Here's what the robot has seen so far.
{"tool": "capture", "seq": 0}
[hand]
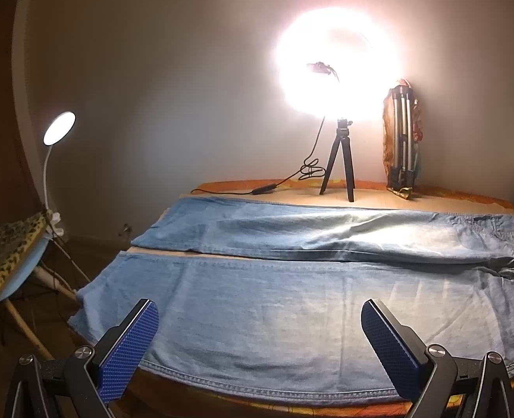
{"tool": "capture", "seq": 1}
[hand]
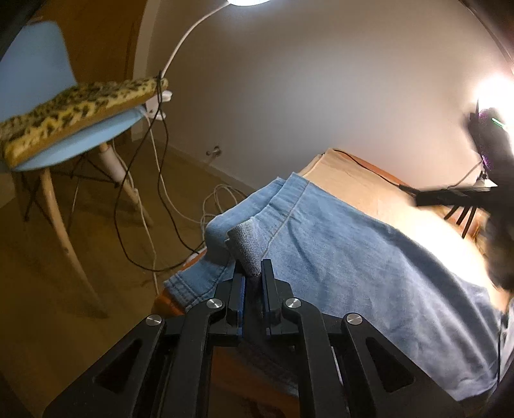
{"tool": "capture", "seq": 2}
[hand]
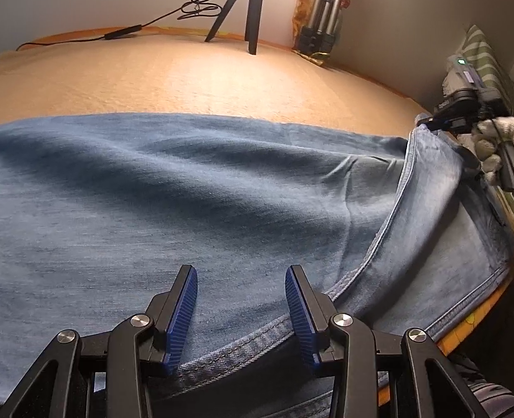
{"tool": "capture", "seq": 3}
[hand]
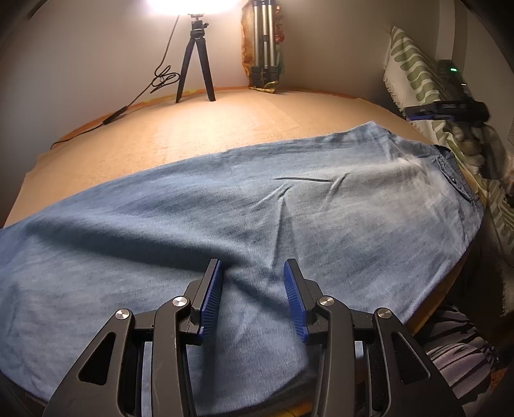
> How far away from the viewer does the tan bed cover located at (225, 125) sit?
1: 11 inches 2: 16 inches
1
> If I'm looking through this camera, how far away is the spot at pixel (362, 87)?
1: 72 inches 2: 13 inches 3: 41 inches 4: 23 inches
4
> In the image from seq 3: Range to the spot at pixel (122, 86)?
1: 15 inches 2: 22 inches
1
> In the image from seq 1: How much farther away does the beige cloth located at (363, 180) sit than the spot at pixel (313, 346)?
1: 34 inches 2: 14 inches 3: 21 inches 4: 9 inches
2
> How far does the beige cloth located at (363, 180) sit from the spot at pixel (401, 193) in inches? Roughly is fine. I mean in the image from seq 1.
5 inches
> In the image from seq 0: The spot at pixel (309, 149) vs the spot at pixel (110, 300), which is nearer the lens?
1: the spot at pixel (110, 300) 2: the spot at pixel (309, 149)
1
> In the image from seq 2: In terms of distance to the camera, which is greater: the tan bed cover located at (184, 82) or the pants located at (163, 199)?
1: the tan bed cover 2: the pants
1
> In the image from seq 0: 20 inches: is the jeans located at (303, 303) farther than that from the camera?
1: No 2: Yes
1
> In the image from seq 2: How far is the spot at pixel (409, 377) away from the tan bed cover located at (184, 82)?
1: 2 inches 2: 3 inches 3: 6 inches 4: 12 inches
4
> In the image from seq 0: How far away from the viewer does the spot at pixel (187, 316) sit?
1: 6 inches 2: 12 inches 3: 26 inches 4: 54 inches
2
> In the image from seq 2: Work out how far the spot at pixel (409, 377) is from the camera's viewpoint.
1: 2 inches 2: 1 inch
1
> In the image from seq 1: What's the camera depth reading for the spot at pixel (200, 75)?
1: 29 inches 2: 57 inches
1
